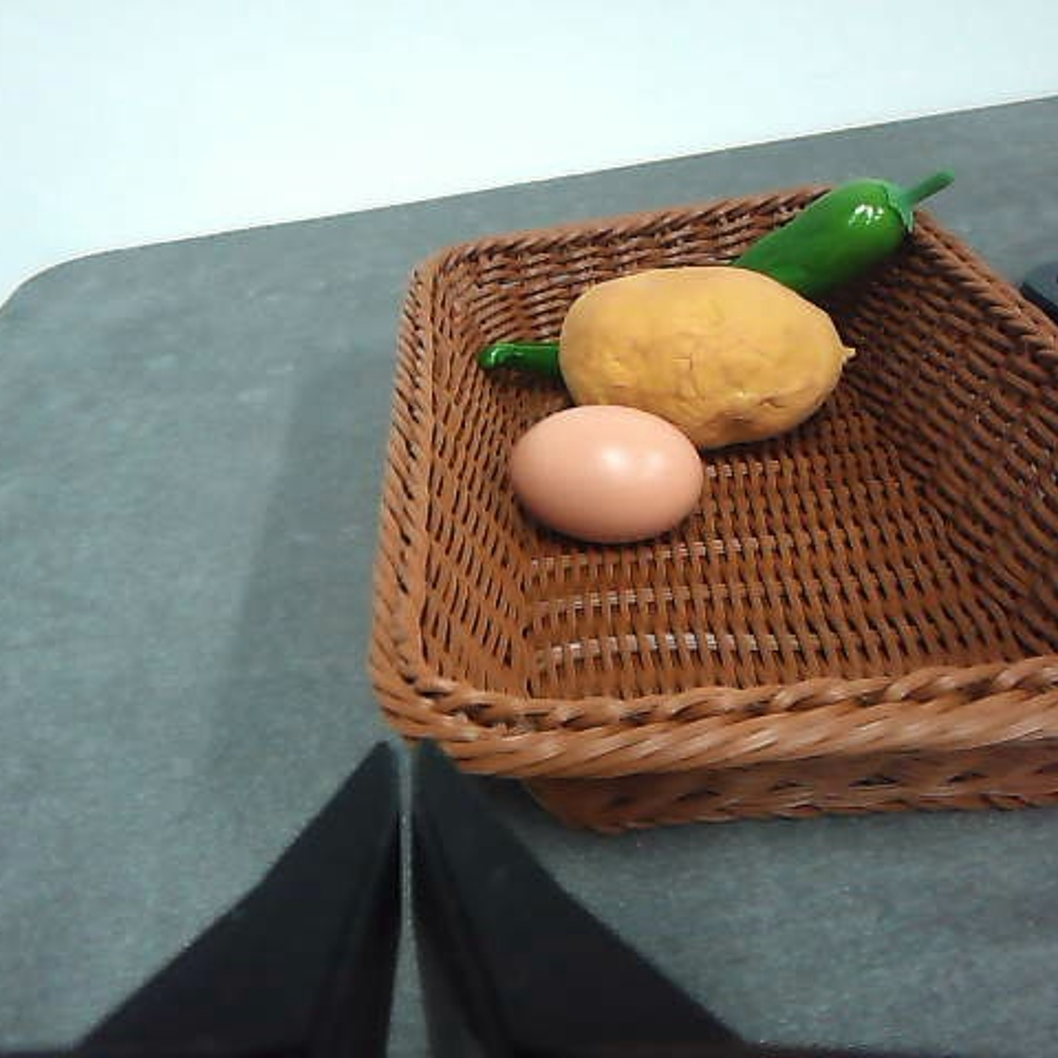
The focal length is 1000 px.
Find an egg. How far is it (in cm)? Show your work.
Location: (609, 472)
Edges: (510, 474), (704, 474)
Span in pixels = 704 − 510 = 194 px
Actual span ≈ 5.9 cm
Distance = focal length × actual span ÷ span in pixels = 1000 × 5.9 ÷ 194 = 30.4 cm
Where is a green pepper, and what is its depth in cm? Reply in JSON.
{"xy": [832, 232], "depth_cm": 36.2}
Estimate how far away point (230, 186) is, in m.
0.697
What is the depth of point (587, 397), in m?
0.346
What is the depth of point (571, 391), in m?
0.354
